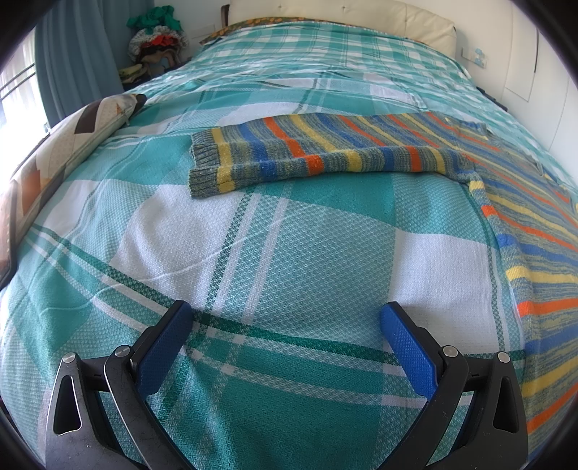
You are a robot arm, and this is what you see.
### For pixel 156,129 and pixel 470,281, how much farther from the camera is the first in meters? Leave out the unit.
0.150

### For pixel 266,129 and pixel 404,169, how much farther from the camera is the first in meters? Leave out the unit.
0.036

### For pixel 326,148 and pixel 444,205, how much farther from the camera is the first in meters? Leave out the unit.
0.031

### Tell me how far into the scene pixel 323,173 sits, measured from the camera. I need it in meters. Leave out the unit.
0.140

